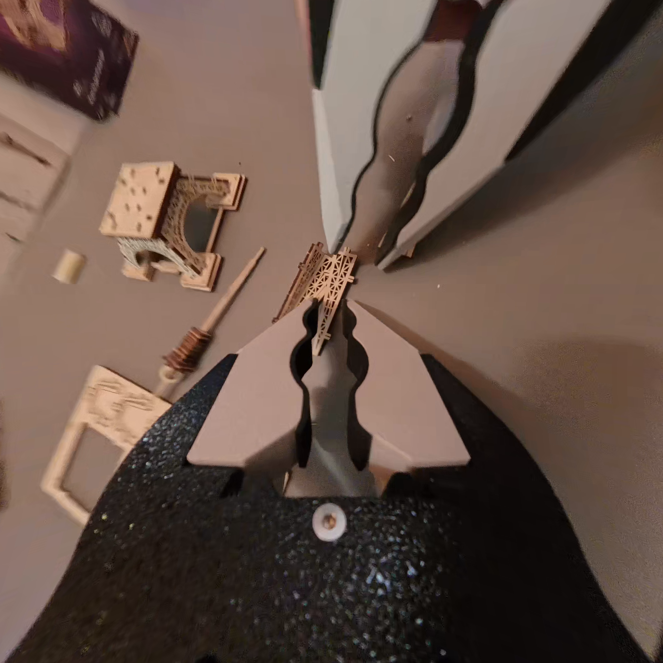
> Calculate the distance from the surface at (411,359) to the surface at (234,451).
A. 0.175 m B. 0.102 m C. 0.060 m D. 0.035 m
C
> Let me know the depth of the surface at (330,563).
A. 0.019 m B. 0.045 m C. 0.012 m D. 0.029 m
B
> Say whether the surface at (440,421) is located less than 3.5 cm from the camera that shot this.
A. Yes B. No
B
